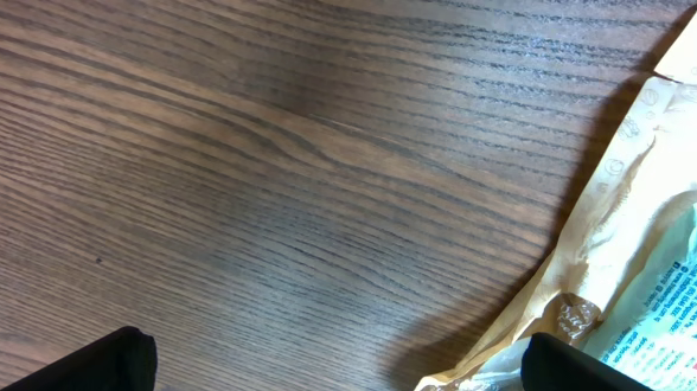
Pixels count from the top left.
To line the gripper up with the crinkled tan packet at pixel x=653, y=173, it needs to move 11.5 centimetres right.
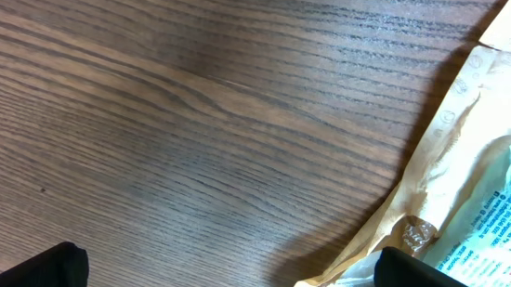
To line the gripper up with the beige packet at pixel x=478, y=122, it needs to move 10.7 centimetres right.
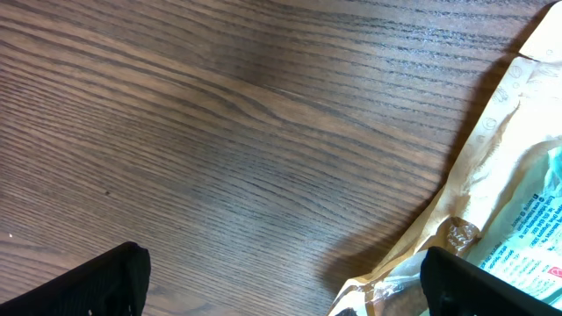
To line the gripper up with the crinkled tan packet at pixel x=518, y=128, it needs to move 11.5 centimetres right.
